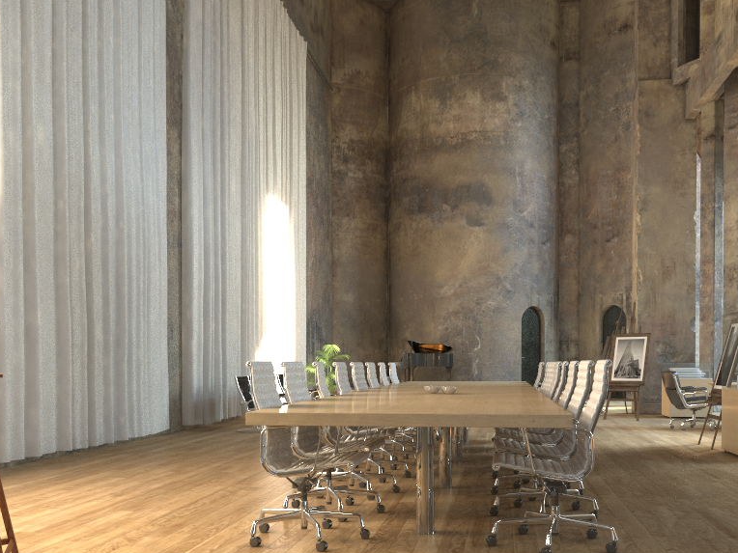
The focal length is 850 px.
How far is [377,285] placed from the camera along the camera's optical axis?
25341 millimetres

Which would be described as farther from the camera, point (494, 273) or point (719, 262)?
point (494, 273)

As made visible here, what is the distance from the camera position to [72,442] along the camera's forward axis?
909 centimetres

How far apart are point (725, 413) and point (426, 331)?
1487cm

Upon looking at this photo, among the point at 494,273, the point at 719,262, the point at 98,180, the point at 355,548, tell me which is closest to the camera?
the point at 355,548

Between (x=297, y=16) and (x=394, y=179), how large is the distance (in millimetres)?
6140

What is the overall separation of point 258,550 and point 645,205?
14.1 m

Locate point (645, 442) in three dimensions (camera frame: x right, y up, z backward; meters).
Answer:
(3.50, -2.09, -10.59)

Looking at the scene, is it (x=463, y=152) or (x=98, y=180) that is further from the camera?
(x=463, y=152)

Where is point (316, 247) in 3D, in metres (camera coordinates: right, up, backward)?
(-1.38, 0.74, -22.48)

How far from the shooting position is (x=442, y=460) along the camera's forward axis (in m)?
6.70

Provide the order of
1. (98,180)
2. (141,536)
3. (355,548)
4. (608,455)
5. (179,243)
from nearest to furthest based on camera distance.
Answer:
(355,548)
(141,536)
(608,455)
(98,180)
(179,243)

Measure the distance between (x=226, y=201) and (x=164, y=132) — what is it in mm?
2488

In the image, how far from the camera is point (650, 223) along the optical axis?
662 inches

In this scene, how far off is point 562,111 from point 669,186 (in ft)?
30.9

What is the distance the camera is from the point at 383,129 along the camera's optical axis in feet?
85.7

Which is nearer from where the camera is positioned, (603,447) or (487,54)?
(603,447)

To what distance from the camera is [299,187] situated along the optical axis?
2007 cm

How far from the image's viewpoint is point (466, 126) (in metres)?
24.1

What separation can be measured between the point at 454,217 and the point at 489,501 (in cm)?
1828

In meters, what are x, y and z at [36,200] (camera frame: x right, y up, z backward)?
(-3.30, 0.75, -8.55)

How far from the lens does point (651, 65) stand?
56.5ft

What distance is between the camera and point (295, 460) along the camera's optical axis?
4.92 metres
